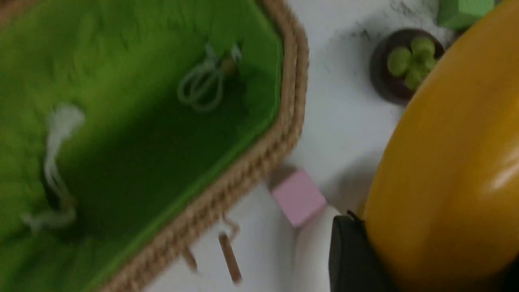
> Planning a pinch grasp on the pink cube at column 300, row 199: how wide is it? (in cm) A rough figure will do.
Approximately 4 centimeters.
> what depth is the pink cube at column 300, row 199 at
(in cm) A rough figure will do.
32 centimeters.
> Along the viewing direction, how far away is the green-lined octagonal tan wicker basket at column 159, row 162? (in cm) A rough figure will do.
Estimated at 31 centimeters.
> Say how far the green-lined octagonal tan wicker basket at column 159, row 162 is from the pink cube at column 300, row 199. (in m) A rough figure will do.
~0.12 meters
